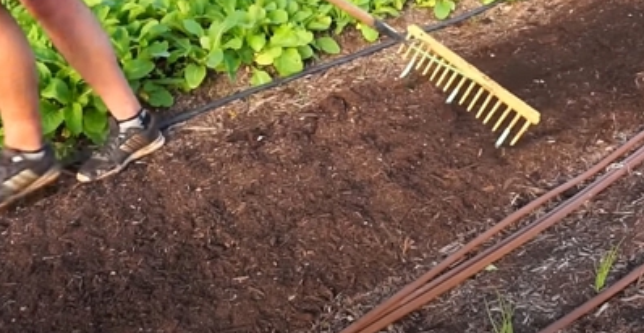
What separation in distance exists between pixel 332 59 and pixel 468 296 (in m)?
1.70

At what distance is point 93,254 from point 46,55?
1.08m

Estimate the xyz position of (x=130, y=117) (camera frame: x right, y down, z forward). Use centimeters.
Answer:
(-70, -18, 294)

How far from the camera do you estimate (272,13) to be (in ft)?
12.0

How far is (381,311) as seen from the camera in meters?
2.31

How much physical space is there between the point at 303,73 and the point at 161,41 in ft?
2.12

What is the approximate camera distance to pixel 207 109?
11.0 feet

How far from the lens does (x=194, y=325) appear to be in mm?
2289

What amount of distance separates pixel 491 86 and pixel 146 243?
1.32 meters

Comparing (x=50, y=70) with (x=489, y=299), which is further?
(x=50, y=70)

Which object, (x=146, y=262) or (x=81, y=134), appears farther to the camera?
(x=81, y=134)

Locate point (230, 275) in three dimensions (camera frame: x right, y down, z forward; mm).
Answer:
(-277, 332, 2462)

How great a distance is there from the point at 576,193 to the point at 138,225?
1.52m

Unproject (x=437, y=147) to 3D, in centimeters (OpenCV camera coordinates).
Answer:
(44, -7, 304)

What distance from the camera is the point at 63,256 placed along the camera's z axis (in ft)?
8.37

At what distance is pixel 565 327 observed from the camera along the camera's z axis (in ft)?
7.28

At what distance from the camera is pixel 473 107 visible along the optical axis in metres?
3.30

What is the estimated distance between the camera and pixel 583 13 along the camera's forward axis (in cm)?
411

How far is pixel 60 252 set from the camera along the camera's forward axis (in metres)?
2.57

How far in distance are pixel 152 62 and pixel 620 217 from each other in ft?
6.51

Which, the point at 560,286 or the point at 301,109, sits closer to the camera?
the point at 560,286

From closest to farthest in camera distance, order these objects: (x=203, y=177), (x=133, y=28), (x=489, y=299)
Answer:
(x=489, y=299)
(x=203, y=177)
(x=133, y=28)

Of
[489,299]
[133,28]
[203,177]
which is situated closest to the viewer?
[489,299]
